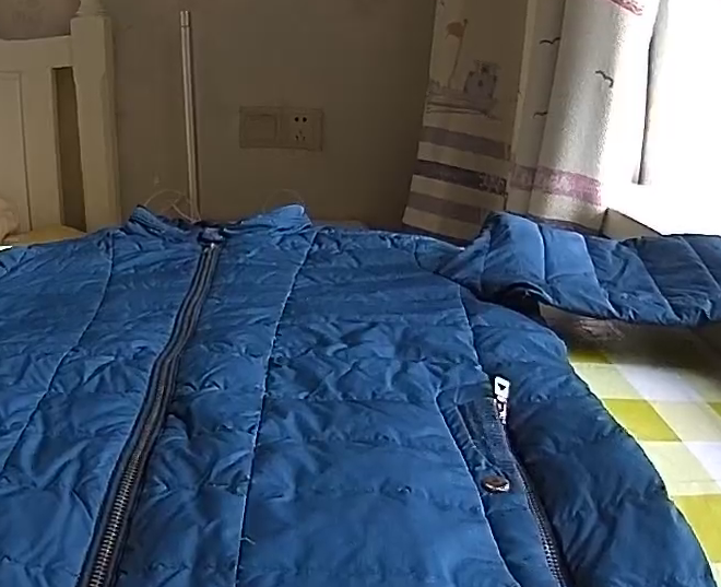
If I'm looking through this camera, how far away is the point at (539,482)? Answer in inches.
~11.7 in

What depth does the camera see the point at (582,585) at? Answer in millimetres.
~231 mm

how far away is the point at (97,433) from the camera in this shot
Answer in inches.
~12.1 in

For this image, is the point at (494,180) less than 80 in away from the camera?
Yes

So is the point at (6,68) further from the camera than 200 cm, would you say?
No

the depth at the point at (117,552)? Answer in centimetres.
~22.8 cm

